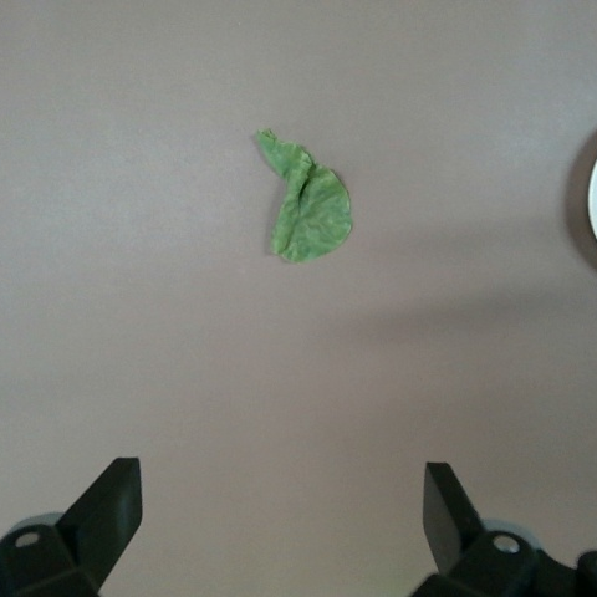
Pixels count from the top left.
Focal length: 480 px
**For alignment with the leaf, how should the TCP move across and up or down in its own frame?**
right 1.0 cm; up 12.1 cm

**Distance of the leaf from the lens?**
53.2 cm

